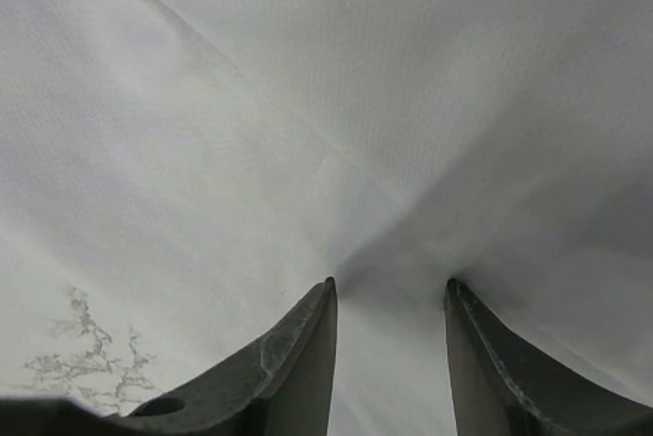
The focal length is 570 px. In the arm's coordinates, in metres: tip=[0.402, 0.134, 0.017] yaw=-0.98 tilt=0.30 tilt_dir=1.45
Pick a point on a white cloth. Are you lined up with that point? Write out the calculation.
White cloth: at (565, 87)
Going straight down, the gripper lands at: (394, 281)
Gap right in the image ≈ 0.035 m
Gap up in the image ≈ 0.061 m
Image right, in the arm's axes = (cos(yaw), sin(yaw)) = (cos(-0.98), sin(-0.98)) = (0.557, -0.830)
Image up, in the arm's axes = (-sin(yaw), cos(yaw)) = (0.830, 0.557)
Move = gap right * image right + gap up * image up = 0.035 * (0.557, -0.830) + 0.061 * (0.830, 0.557) = (0.070, 0.005) m
New position = tip + move = (0.402, 0.134) + (0.070, 0.005) = (0.472, 0.139) m
Distance to move = sqrt(0.070^2 + 0.005^2) = 0.070 m
Lined up (within 0.02 m)? 0.070 >= 0.02, so no
